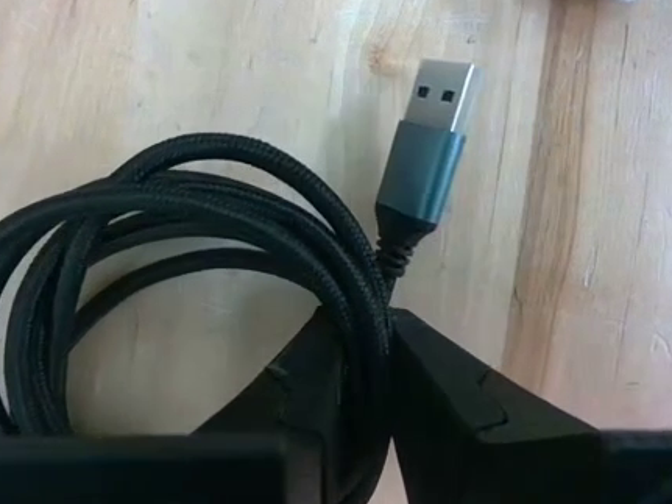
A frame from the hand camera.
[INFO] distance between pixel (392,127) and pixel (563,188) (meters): 0.04
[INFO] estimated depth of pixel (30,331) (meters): 0.10
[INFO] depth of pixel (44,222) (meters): 0.09
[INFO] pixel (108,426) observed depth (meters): 0.11
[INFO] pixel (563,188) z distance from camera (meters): 0.11
